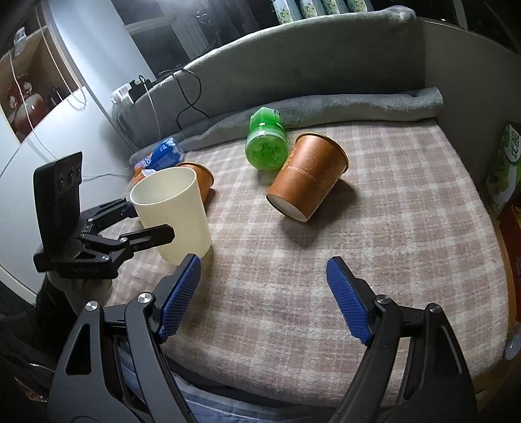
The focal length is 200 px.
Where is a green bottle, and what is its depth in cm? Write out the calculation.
Position in the image: (267, 143)
Edges: (247, 136), (289, 143)
Apparent size = √((289 - 247)² + (143 - 136)²) = 43 px
Real size ≈ 6.1 cm
Distance from the camera = focal length × real size / apparent size = 200 × 6.1 / 43 = 28.4 cm
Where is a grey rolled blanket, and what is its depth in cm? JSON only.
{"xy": [358, 104], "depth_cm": 27.7}
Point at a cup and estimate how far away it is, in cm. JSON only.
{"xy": [173, 208], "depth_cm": 17.0}
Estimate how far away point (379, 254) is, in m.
0.17
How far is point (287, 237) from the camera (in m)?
0.22
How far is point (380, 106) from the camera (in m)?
0.26
